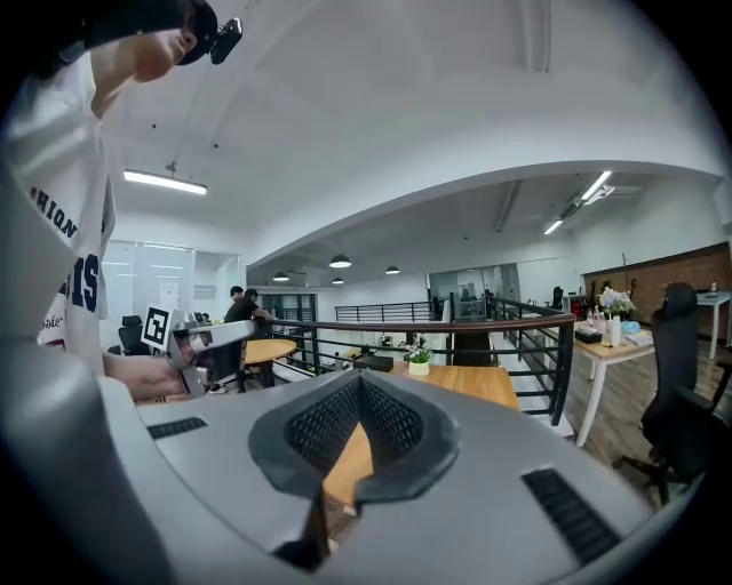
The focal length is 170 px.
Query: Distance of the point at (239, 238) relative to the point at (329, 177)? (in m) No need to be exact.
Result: about 2.5 metres
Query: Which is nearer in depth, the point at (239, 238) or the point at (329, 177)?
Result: the point at (329, 177)
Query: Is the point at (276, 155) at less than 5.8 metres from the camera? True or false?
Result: true
